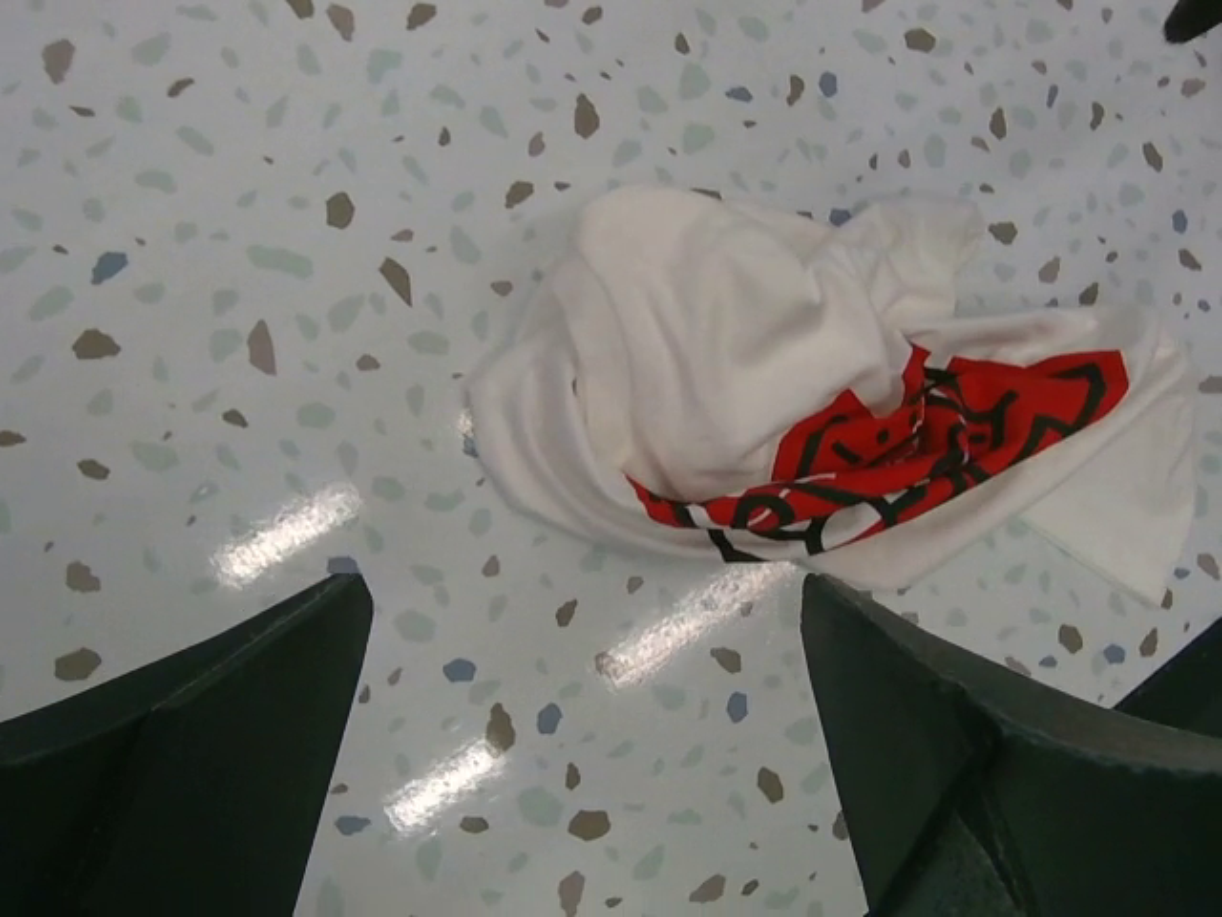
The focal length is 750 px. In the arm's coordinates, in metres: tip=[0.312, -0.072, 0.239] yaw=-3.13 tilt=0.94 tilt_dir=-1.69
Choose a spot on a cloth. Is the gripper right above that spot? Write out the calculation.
Cloth: pixel (732, 381)
Going straight down, the gripper lands at: (523, 551)
Gap right in the picture ≈ 0.090 m
Gap up in the picture ≈ 0.078 m
Picture right, in the arm's axes = (cos(yaw), sin(yaw)) = (cos(-3.13), sin(-3.13)) = (-1.000, -0.012)
Picture up, in the arm's axes = (-sin(yaw), cos(yaw)) = (0.012, -1.000)
Move = gap right · picture right + gap up · picture up = 0.090 · (-1.000, -0.012) + 0.078 · (0.012, -1.000) = (-0.089, -0.079) m
Target = tip + move = (0.312, -0.072) + (-0.089, -0.079) = (0.223, -0.151) m
Distance to move = √((-0.089)² + (-0.079)²) = 0.119 m
Lined up (within 0.02 m)? 0.119 ≥ 0.02, so no
